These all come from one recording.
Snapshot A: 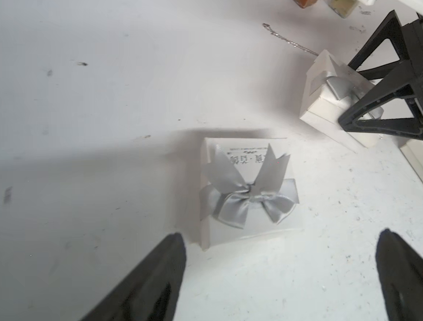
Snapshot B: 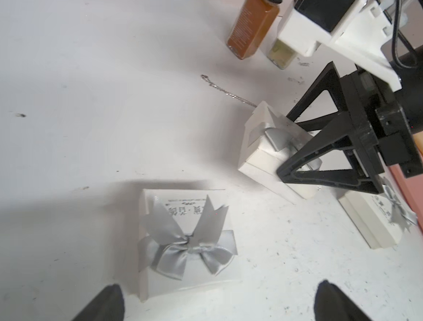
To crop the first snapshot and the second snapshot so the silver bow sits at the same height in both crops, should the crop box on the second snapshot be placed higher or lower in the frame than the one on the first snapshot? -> lower
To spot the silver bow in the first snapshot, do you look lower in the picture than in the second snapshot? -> no
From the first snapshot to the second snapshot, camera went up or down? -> up
